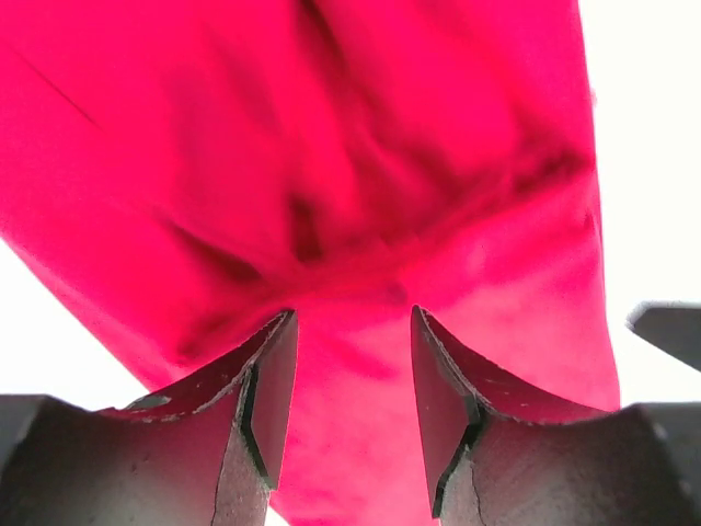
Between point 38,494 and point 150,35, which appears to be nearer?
point 38,494

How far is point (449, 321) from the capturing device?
7.23 inches

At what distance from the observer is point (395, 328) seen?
0.17m

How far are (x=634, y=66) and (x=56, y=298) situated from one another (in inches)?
9.43

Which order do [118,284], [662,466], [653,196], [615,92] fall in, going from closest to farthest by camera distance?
[662,466], [118,284], [615,92], [653,196]

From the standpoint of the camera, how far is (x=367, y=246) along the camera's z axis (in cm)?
16.0

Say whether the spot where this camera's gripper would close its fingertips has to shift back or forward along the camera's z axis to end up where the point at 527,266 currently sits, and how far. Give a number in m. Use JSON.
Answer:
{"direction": "forward", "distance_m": 0.033}

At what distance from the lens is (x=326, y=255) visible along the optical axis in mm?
158

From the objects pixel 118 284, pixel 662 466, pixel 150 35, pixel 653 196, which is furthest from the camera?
pixel 653 196

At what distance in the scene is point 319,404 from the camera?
7.13 inches

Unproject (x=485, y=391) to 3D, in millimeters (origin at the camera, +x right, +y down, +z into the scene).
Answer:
(24, 23, 78)

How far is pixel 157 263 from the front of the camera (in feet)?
0.48

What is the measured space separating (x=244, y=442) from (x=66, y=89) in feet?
0.37

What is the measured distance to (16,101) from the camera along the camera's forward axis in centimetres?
12.1

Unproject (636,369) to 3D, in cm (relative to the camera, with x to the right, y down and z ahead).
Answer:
(17.0, 6.4, 25.8)

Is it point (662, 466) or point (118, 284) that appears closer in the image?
point (662, 466)

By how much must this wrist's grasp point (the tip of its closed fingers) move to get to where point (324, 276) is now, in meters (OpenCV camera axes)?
(-0.010, -0.014, 0.009)

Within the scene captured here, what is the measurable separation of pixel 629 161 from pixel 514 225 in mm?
72

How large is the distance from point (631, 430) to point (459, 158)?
0.444 ft

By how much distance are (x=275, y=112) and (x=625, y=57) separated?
0.14m

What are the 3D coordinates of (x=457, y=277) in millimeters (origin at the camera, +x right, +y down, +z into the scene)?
(40, 5, 170)

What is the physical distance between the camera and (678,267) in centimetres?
23.2

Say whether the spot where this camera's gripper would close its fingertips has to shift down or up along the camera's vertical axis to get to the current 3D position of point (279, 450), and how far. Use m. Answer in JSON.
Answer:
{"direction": "down", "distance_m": 0.032}

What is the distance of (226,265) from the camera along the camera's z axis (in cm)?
15.1

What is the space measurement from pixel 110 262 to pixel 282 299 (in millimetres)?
59

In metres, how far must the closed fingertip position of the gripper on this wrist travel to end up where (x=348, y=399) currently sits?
0.05

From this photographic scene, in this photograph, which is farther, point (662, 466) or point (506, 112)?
point (506, 112)
